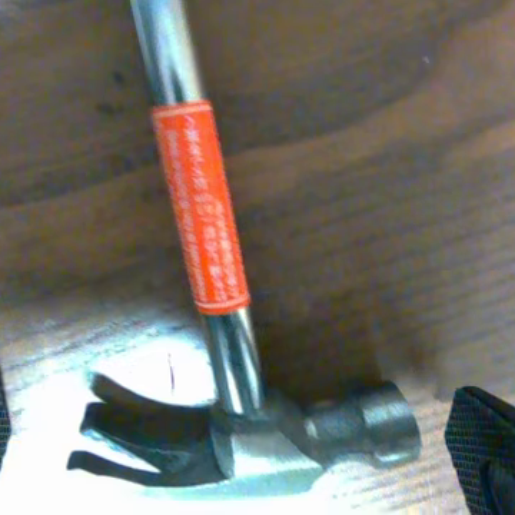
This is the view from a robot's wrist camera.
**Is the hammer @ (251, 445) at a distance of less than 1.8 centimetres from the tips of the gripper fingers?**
Yes.

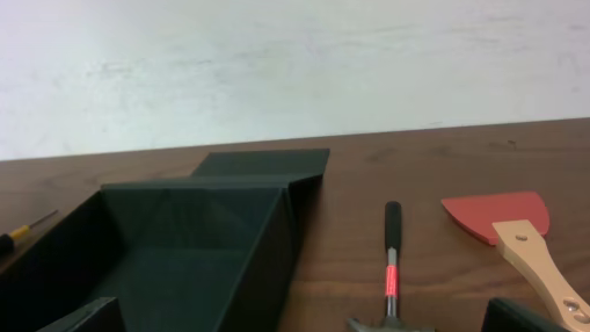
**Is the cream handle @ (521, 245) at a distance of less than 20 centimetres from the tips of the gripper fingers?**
No.

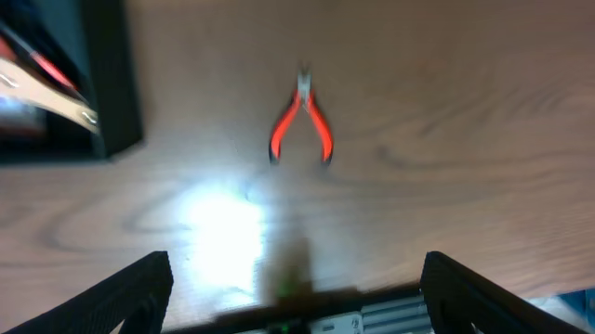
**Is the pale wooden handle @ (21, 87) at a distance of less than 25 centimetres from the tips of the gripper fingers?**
No.

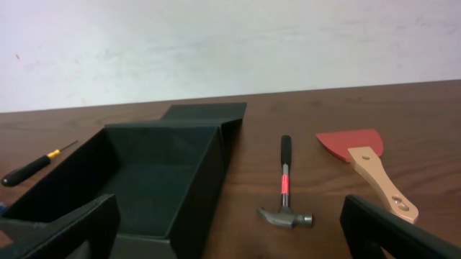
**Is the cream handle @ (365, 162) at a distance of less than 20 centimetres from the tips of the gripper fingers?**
No.

